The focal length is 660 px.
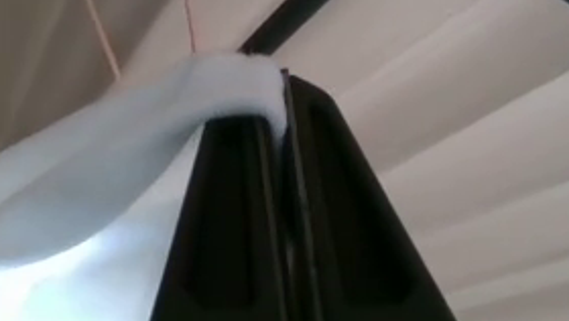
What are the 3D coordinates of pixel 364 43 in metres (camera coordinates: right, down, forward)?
(0.083, -0.124, 0.703)

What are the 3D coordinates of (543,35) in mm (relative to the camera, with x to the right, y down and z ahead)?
(250, -123, 659)

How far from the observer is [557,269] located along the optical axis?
1.129 meters

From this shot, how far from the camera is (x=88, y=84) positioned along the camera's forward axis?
2.858ft

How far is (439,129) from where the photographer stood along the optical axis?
0.818 m

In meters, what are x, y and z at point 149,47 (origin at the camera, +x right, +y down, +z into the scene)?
(-0.161, -0.134, 0.766)

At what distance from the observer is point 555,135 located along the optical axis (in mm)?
797

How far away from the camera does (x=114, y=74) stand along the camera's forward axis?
0.826 metres

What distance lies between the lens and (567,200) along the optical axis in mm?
926

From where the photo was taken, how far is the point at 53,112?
3.189 feet

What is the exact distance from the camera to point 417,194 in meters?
0.973

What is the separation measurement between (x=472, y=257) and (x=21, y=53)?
788mm

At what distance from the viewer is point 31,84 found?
958 mm
